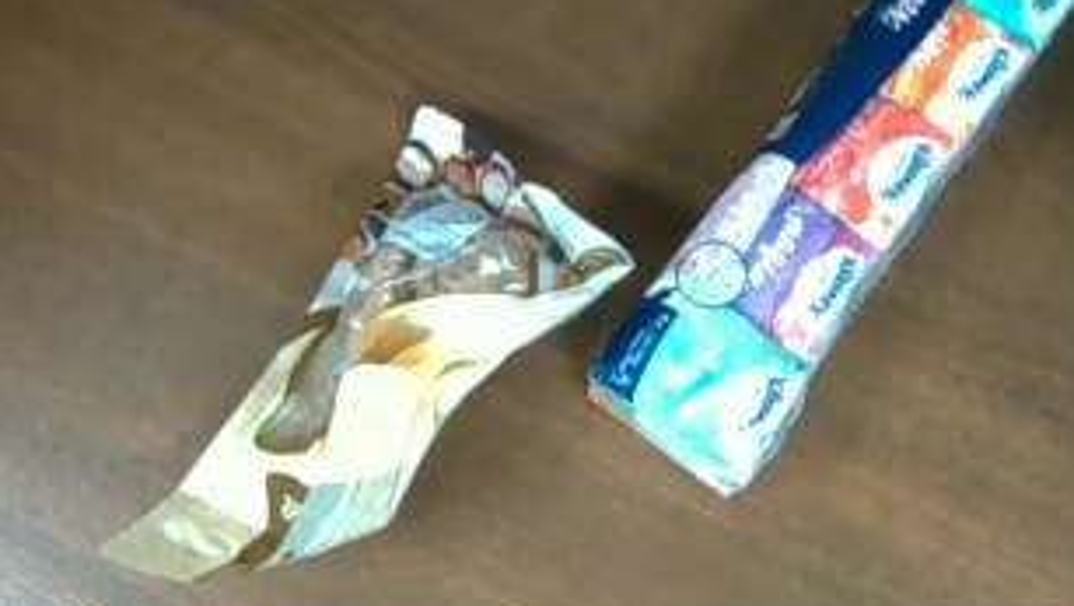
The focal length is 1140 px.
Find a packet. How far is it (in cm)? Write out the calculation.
Position in the image: (477, 264)
Opposite edges: (253, 569), (530, 182)
Apparent size = sqrt((530 - 253)^2 + (569 - 182)^2) = 476 px
Actual size: about 18.0 cm
Distance from the camera = focal length * actual size / apparent size = 1140 * 18.0 / 476 = 43.1 cm
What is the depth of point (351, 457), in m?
0.417
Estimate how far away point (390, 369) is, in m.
0.426
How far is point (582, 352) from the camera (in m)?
0.482
